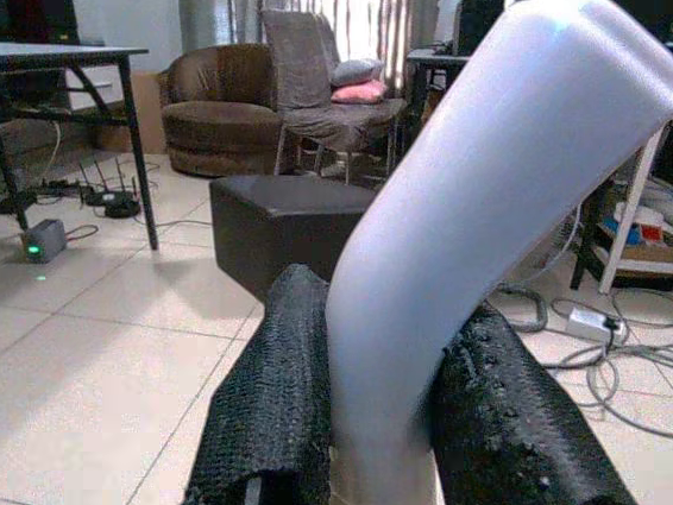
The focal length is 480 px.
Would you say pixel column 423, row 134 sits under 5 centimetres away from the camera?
no
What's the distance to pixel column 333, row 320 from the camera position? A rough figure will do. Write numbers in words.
eight centimetres
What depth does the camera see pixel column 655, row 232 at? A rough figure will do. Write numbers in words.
one hundred thirty-eight centimetres
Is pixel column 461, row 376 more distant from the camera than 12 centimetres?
no
